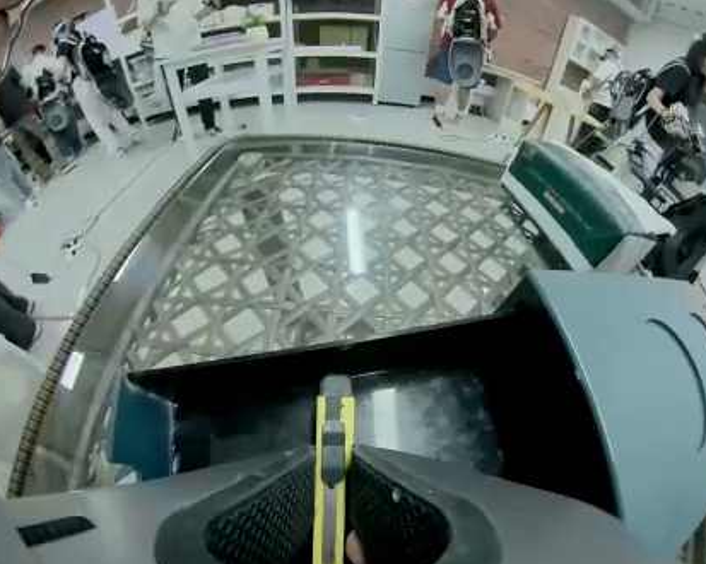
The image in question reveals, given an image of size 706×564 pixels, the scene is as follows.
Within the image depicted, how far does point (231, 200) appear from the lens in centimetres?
27.1

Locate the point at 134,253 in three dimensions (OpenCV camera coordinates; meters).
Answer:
(-0.207, -0.034, 0.199)

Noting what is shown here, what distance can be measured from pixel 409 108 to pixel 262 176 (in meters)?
3.346

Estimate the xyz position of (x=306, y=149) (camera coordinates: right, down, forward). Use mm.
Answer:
(-62, -188, 347)

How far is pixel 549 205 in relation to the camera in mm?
232

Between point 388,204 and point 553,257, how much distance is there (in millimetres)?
184

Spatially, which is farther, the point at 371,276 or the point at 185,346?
the point at 371,276

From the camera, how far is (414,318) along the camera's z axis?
0.623 feet

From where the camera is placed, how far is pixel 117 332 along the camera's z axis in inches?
6.27

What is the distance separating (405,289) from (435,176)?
19.5 cm

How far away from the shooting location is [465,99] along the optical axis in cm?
252.3

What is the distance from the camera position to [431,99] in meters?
3.294

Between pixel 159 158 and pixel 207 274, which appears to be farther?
pixel 159 158

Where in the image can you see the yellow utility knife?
(330,421)

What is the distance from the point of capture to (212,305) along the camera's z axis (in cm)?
18.6

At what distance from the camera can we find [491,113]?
318.7cm

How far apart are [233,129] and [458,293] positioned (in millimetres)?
2314

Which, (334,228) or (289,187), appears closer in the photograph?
(334,228)

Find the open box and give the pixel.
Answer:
(252, 411)

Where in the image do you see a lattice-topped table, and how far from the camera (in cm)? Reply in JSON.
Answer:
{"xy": [320, 238], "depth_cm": 23.8}
